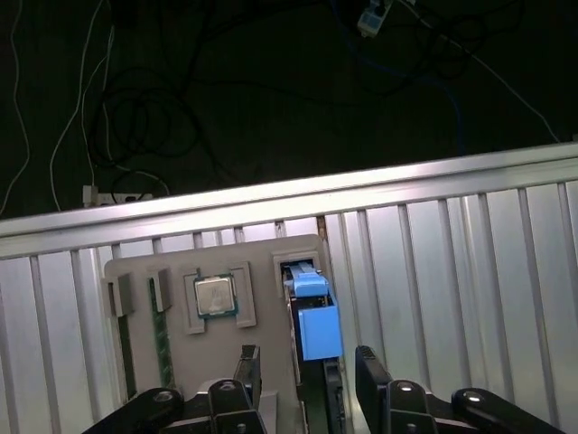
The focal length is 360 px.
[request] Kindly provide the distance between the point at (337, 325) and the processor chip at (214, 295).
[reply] roughly 16.6 cm
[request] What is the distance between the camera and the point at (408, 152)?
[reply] roughly 118.5 cm
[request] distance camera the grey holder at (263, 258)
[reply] roughly 33.5 cm
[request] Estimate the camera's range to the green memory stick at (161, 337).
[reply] roughly 31.7 cm
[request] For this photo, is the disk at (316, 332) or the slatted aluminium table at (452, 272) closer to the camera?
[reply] the disk
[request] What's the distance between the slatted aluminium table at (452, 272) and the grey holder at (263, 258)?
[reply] roughly 18.4 cm
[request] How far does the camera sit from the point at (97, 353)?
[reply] roughly 34.1 cm
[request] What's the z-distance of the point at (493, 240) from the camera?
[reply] roughly 34.7 cm
